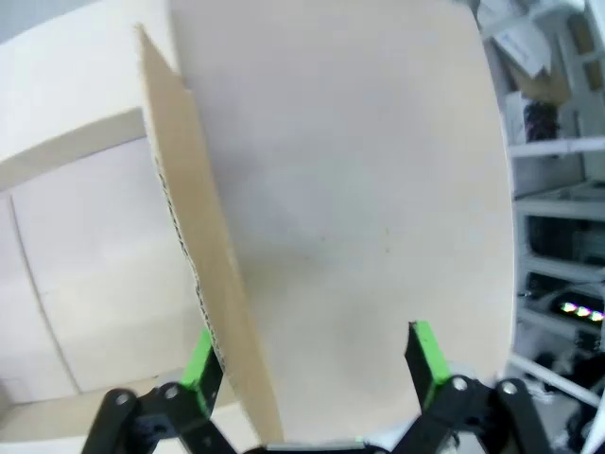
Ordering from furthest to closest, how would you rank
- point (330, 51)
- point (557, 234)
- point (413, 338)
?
point (557, 234), point (330, 51), point (413, 338)

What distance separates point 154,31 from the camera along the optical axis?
22.2 centimetres

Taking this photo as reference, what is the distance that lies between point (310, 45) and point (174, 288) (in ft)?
0.99

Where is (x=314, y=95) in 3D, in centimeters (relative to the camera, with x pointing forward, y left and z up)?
(34.9, -1.2, 15.2)

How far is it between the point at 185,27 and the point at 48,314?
0.35 m

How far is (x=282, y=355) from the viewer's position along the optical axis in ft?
1.21

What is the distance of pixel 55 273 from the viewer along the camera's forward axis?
0.29 meters

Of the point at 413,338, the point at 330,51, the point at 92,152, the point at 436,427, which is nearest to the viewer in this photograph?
the point at 436,427

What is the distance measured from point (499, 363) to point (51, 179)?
66.6 centimetres

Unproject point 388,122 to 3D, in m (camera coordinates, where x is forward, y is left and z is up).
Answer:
(0.374, -0.098, 0.131)

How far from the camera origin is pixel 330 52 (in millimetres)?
349

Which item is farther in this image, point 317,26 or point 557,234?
point 557,234

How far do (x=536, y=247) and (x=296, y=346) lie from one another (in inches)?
62.45

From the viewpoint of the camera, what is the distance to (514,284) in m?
0.44

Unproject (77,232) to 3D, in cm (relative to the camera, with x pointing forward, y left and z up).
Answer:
(29.7, 23.2, 0.3)

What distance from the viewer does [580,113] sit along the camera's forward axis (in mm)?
1519

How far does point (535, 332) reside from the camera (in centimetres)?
158.1

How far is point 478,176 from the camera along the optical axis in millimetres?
417

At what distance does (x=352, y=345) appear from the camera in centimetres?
39.1

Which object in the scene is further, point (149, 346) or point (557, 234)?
point (557, 234)

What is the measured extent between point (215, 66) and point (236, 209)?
0.15 meters

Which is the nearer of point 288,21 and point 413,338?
point 413,338

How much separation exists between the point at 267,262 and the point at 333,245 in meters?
0.07
